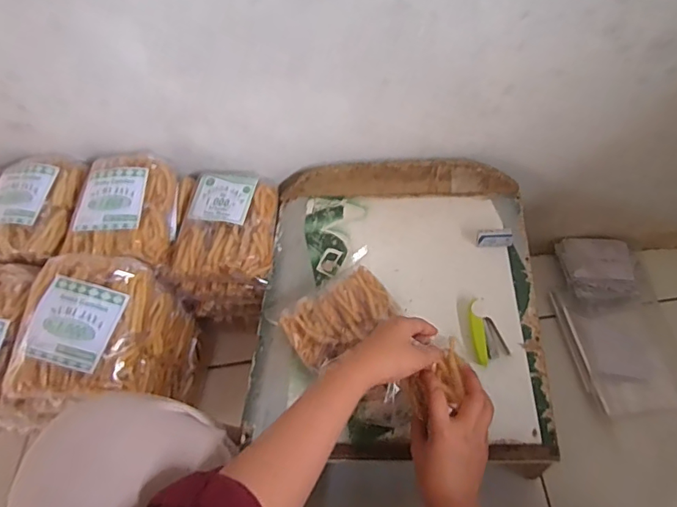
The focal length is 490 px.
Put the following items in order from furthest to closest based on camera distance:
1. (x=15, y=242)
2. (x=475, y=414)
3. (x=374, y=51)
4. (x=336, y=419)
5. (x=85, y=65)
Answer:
(x=15, y=242) > (x=85, y=65) > (x=374, y=51) > (x=475, y=414) > (x=336, y=419)

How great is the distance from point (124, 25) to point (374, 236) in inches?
16.97

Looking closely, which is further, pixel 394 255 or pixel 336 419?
pixel 394 255

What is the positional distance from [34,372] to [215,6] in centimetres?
48.4

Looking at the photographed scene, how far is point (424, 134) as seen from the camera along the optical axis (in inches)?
28.01

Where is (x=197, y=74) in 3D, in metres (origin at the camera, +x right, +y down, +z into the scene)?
(-0.186, -0.244, 0.677)

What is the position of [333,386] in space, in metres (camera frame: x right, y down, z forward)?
(0.000, 0.123, 0.479)

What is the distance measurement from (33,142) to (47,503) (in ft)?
2.014

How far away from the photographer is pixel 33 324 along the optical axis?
668 millimetres

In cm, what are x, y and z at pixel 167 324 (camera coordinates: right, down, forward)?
(-24.2, 10.0, 76.9)

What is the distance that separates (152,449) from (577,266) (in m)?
0.703

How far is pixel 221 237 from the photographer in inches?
30.41

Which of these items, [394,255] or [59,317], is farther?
[394,255]

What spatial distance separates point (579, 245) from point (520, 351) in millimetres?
329

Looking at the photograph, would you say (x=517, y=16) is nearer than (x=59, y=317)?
Yes

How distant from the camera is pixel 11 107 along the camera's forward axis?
77.1 centimetres

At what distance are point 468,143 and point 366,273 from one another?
0.253 m

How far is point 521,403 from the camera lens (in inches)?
24.10

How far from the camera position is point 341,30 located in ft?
1.918

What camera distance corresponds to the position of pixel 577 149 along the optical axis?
2.284 ft

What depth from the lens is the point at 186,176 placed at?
0.835 meters

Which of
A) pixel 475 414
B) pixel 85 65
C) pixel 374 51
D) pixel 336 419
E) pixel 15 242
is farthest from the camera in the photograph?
pixel 15 242

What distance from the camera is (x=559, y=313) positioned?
81.5cm
